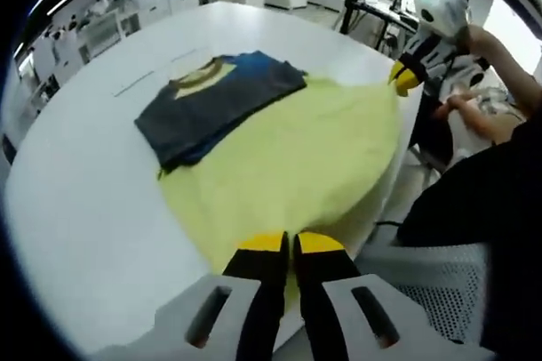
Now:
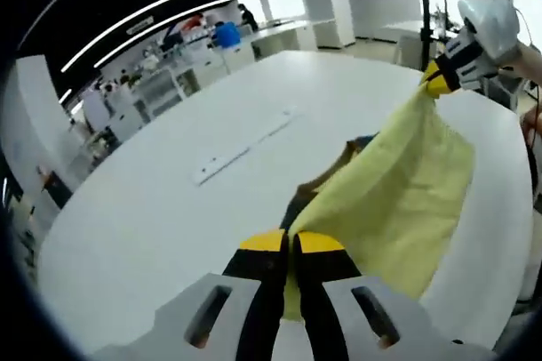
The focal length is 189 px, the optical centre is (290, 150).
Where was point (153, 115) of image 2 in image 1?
[92, 58]
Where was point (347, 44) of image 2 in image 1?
[297, 6]
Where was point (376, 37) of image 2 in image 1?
[327, 6]
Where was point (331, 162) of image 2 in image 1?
[202, 75]
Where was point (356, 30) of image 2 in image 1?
out of view
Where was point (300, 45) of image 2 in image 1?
[246, 0]
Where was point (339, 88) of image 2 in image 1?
[241, 31]
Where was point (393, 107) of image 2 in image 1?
[275, 46]
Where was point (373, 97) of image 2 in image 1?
[263, 39]
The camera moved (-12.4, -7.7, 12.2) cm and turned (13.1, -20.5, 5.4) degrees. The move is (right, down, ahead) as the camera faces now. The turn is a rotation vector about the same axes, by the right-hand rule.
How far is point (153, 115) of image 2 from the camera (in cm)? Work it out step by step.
Same point in image 1: (92, 58)
Lens distortion: too large to triangulate
Depth ≈ 162.6 cm
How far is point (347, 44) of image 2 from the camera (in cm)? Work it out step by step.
Same point in image 1: (297, 6)
Lens distortion: too large to triangulate
Depth ≈ 373.5 cm
